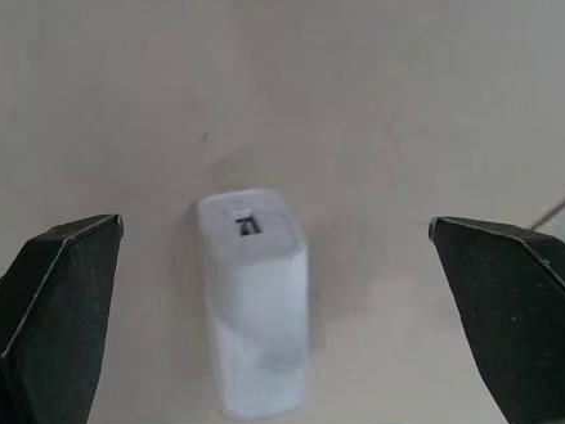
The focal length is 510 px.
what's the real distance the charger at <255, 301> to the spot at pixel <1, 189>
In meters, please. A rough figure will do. About 0.07 metres
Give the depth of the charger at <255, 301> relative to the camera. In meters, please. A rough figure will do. About 0.12 metres
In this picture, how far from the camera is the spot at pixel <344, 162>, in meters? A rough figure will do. About 0.15 metres
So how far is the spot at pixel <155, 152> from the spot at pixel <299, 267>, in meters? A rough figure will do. About 0.05 metres
